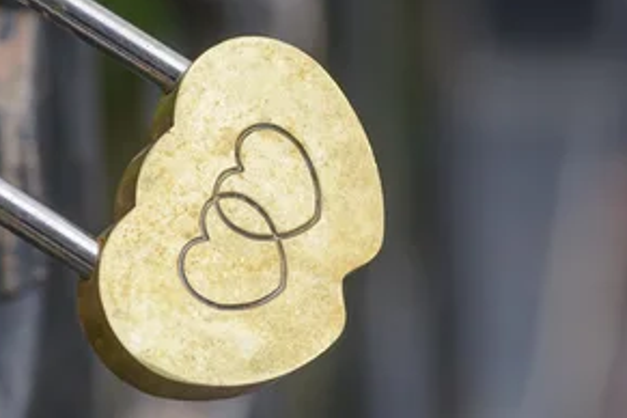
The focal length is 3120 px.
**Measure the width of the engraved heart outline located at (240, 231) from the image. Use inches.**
0.6 in

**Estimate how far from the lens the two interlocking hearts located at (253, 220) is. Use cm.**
41.2 cm

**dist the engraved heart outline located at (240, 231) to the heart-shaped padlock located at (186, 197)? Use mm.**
8 mm

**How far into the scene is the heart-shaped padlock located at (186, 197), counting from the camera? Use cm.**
41.0 cm

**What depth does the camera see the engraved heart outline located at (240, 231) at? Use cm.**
41.0 cm

